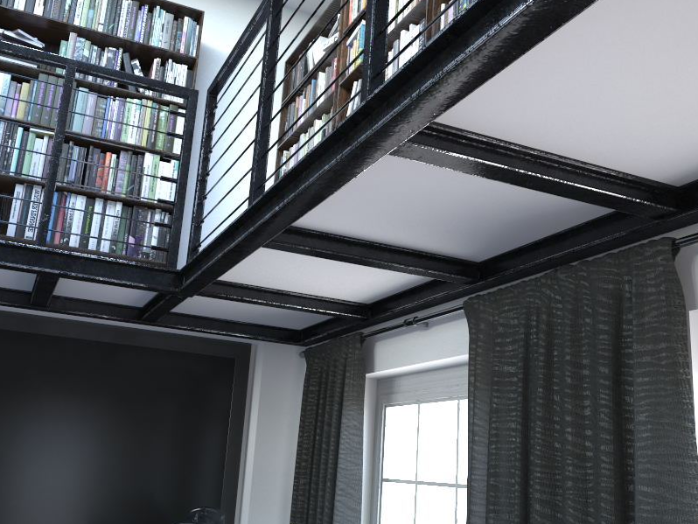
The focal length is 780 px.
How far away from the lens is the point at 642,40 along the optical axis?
1.35 m

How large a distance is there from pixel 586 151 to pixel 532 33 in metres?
0.66

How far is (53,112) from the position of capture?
379 cm

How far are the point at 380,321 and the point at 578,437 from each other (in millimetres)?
1506

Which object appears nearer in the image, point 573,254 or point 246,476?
point 573,254

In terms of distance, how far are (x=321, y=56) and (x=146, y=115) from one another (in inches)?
38.8

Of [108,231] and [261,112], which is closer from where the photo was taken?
[261,112]

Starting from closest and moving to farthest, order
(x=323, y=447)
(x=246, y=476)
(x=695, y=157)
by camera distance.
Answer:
(x=695, y=157)
(x=323, y=447)
(x=246, y=476)

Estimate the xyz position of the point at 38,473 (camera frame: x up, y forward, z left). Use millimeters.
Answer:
(-1040, 3781, 1524)

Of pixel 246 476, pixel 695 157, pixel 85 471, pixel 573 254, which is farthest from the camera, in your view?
pixel 246 476

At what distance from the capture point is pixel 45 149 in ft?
12.3

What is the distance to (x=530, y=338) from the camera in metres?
2.40

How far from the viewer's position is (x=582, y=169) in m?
1.87

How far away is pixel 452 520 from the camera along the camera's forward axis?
3.04 m

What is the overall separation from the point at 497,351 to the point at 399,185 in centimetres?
73

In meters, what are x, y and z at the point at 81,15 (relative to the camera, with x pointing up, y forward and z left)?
(1.28, 3.98, 1.39)

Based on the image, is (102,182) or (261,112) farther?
(102,182)

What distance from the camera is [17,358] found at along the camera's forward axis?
152 inches

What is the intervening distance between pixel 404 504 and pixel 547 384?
1.37 m

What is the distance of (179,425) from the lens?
162 inches

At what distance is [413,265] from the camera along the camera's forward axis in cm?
267

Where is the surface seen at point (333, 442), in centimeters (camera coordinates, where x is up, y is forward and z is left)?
(-82, 353, 7)

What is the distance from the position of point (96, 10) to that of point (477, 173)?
2963 millimetres
